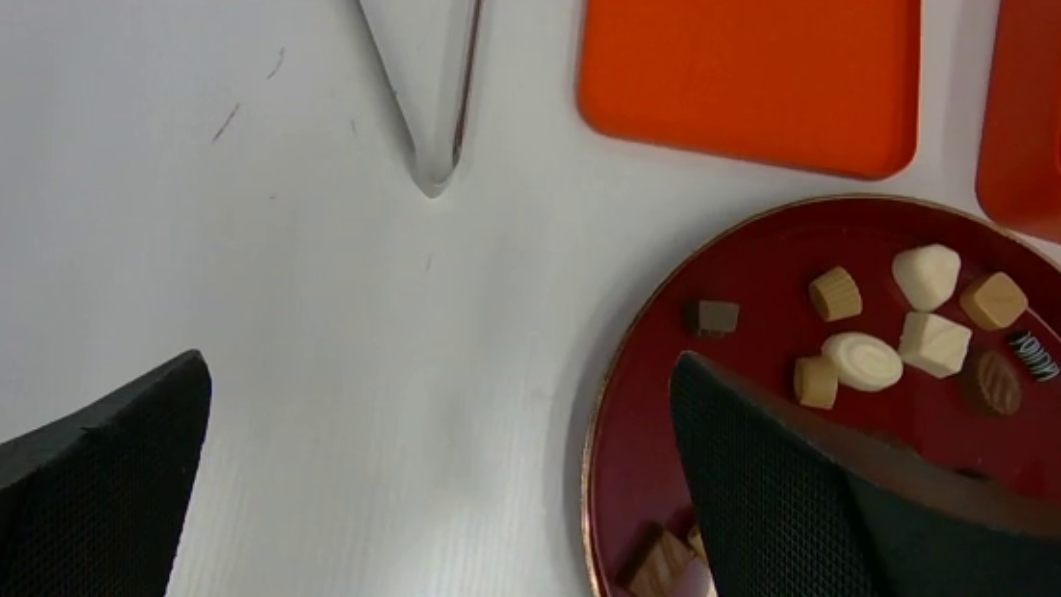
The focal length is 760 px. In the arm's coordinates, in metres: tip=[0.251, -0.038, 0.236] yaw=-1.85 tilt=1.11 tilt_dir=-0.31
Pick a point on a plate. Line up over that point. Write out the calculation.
Plate: pixel (759, 264)
Going straight down, the gripper lands at: (410, 431)
Error right in the image ≈ 0.177 m
Error up in the image ≈ 0.085 m
Image right, in the arm's axes = (cos(yaw), sin(yaw)) = (cos(-1.85), sin(-1.85)) = (-0.276, -0.961)
Image up, in the arm's axes = (-sin(yaw), cos(yaw)) = (0.961, -0.276)
Move = error right × image right + error up × image up = 0.177 × (-0.276, -0.961) + 0.085 × (0.961, -0.276) = (0.033, -0.194) m
Goal = tip + move = (0.251, -0.038) + (0.033, -0.194) = (0.284, -0.232) m
Length of the move = √(0.033² + (-0.194)²) = 0.197 m
Lined up to begin with (within 0.02 m)? 0.197 ≥ 0.02, so no
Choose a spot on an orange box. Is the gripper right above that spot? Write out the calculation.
Orange box: pixel (1025, 143)
Going straight down, the gripper lands at: (410, 431)
Error right in the image ≈ 0.309 m
Error up in the image ≈ 0.144 m
Image right, in the arm's axes = (cos(yaw), sin(yaw)) = (cos(-1.85), sin(-1.85)) = (-0.276, -0.961)
Image up, in the arm's axes = (-sin(yaw), cos(yaw)) = (0.961, -0.276)
Move = error right × image right + error up × image up = 0.309 × (-0.276, -0.961) + 0.144 × (0.961, -0.276) = (0.053, -0.337) m
Goal = tip + move = (0.251, -0.038) + (0.053, -0.337) = (0.304, -0.375) m
Length of the move = √(0.053² + (-0.337)²) = 0.341 m
Lined up (within 0.02 m)? 0.341 ≥ 0.02, so no
